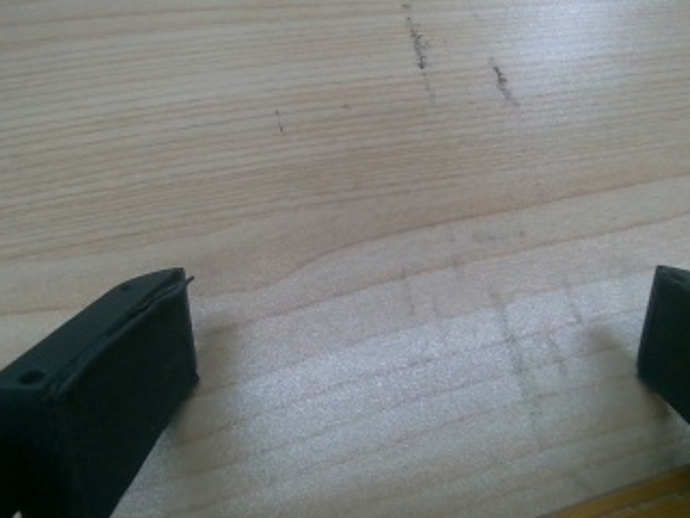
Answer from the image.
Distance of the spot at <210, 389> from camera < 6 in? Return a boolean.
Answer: true
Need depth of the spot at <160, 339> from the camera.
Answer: 3.0 in
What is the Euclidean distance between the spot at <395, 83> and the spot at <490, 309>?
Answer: 2.8 in
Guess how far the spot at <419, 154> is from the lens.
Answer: 4.9 in
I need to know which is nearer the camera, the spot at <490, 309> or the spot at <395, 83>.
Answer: the spot at <490, 309>
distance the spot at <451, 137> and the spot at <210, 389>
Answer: 3.4 in
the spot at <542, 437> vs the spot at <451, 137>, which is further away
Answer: the spot at <451, 137>
